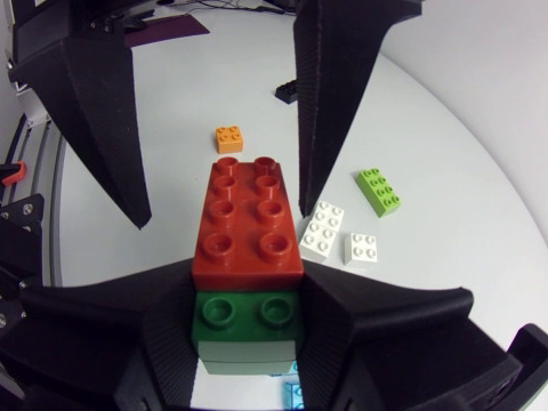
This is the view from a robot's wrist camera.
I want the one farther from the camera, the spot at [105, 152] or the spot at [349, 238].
The spot at [349, 238]

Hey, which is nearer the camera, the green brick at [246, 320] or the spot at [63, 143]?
The green brick at [246, 320]

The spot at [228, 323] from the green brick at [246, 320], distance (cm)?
0.5 centimetres

